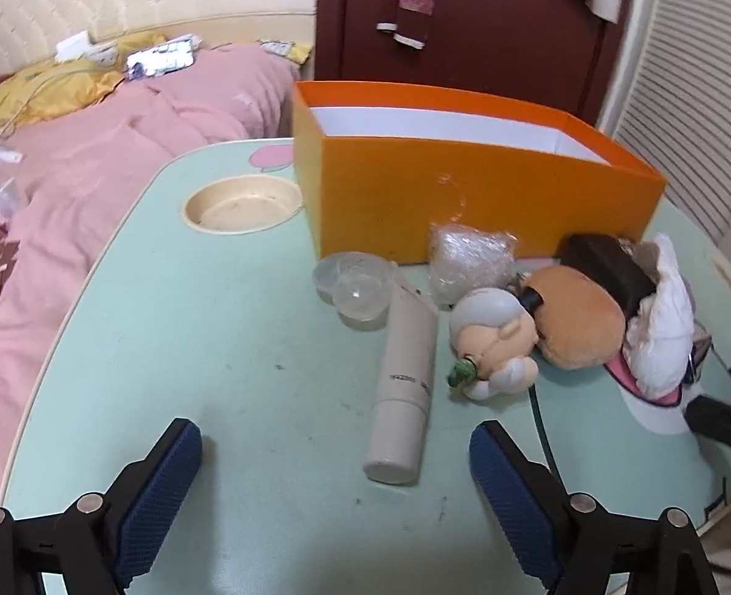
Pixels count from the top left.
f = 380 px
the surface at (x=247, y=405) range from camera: 5.0in
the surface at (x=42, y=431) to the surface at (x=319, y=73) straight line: 38.2in
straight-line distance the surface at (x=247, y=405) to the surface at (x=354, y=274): 2.9in
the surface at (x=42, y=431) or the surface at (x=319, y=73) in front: the surface at (x=42, y=431)
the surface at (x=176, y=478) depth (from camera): 3.3in
